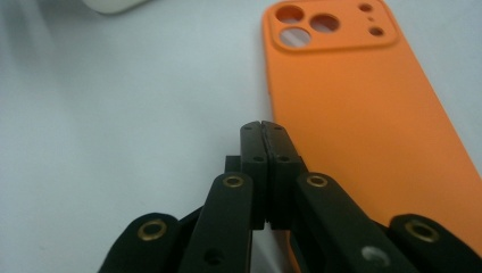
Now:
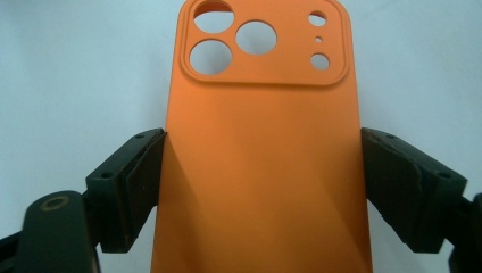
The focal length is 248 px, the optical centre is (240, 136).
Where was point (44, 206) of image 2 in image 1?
on the gripper
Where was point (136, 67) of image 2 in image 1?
hidden
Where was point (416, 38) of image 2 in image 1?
out of view
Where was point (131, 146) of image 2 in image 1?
on the gripper
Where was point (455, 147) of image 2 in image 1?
out of view
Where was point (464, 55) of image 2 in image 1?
out of view
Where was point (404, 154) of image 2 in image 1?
on the gripper
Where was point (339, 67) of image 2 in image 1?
moved
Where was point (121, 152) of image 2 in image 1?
on the gripper
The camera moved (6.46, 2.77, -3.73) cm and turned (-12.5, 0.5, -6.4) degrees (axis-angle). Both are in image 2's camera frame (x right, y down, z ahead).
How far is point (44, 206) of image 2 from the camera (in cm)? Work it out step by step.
Same point in image 1: it moves with the camera, so can't triangulate
Depth by eye ≈ 5.6 cm
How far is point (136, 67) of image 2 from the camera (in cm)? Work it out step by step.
Same point in image 1: hidden, so can't triangulate
Depth by eye ≈ 15.2 cm
